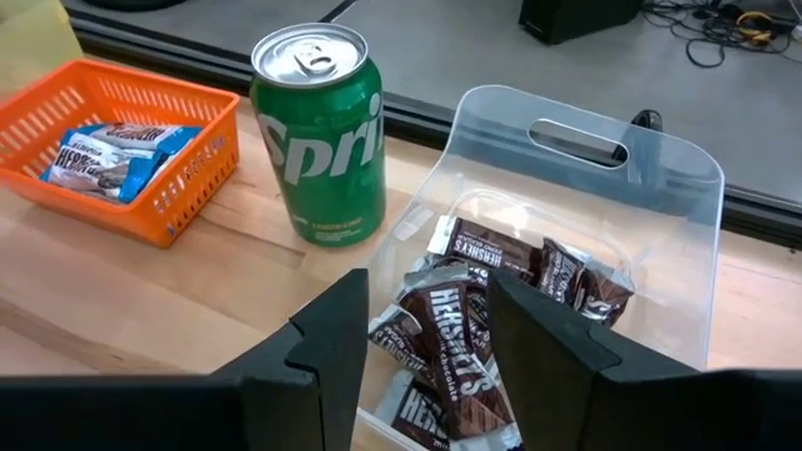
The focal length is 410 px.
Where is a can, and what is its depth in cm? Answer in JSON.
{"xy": [316, 88], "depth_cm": 17.7}
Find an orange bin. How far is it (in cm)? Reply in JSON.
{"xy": [93, 93], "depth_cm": 31.8}
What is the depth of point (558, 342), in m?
0.069
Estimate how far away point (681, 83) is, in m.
1.754
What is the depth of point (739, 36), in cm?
195.8
